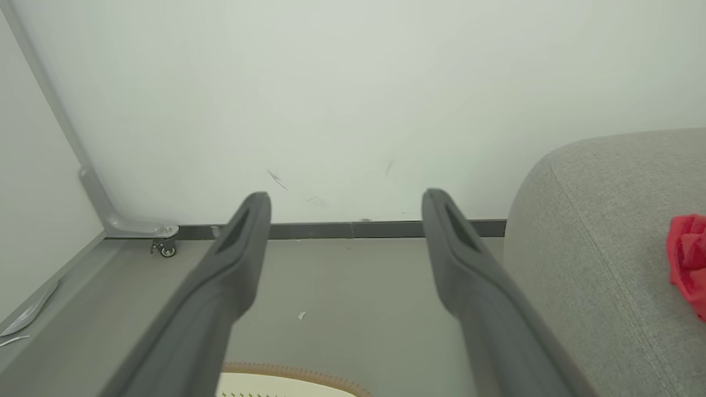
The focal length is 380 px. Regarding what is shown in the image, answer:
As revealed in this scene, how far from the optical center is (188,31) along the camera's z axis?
685 millimetres

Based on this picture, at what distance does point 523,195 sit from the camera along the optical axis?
20.29 inches

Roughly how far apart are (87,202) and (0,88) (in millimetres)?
302

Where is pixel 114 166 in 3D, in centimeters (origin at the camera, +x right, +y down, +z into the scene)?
(-57.4, -7.7, 87.8)

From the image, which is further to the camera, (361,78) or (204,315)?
(361,78)

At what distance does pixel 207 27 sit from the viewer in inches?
26.65

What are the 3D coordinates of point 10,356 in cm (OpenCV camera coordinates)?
(-68.6, 31.9, 70.8)

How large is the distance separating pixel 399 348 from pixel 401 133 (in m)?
0.384

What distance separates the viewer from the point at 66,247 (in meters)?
0.818

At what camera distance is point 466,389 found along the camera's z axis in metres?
0.579

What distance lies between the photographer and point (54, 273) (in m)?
0.792

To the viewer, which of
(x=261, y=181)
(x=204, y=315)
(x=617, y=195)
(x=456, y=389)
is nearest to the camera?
(x=204, y=315)

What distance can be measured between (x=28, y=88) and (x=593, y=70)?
1068 millimetres

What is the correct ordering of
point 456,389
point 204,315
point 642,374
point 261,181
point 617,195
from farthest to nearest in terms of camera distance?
point 261,181 > point 456,389 > point 617,195 > point 642,374 > point 204,315

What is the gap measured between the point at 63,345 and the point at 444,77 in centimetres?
90.6

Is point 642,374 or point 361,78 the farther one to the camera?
point 361,78

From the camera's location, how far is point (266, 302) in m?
0.767

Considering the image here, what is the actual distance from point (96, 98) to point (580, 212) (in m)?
0.906

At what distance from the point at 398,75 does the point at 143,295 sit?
714 millimetres

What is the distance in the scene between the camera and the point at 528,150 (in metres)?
0.726

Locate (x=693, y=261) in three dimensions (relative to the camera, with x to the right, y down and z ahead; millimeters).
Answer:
(218, 40, 256)

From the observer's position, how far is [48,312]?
792mm

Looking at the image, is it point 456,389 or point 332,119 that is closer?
point 456,389
